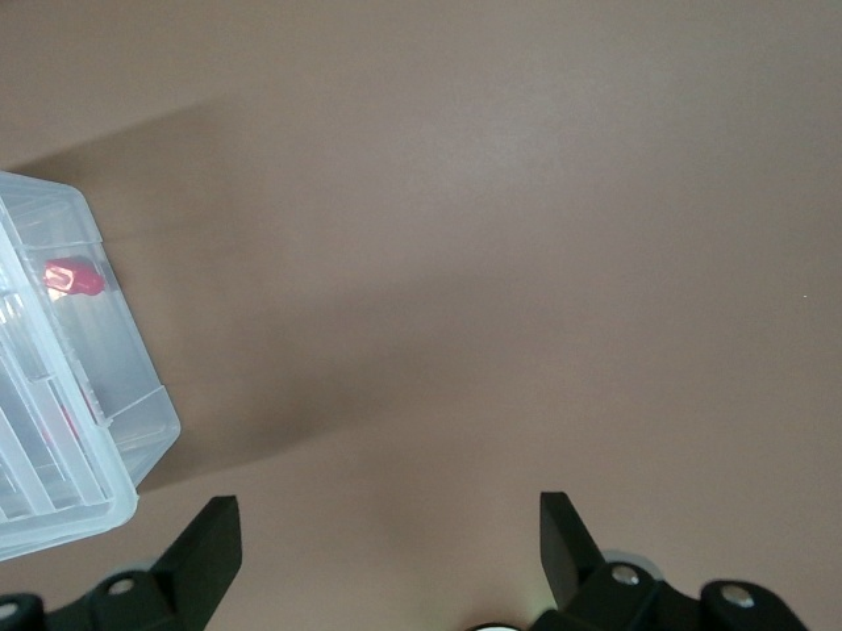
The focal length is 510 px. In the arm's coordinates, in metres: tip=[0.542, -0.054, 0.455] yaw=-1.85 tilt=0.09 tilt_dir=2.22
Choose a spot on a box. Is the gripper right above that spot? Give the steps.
Box: pixel (88, 421)
Going straight down, the gripper lands at: (432, 295)
Gap right in the picture ≈ -0.298 m
Gap up in the picture ≈ -0.082 m
Picture right, in the arm's axes = (cos(yaw), sin(yaw)) = (cos(-1.85), sin(-1.85)) = (-0.276, -0.961)
Picture up, in the arm's axes = (-sin(yaw), cos(yaw)) = (0.961, -0.276)
Move = gap right × picture right + gap up × picture up = -0.298 × (-0.276, -0.961) + (-0.082) × (0.961, -0.276) = (0.003, 0.309) m
Target = tip + move = (0.542, -0.054) + (0.003, 0.309) = (0.545, 0.255) m
Length of the move = √(0.003² + 0.309²) = 0.309 m
Lined up (within 0.02 m)? 0.309 ≥ 0.02, so no
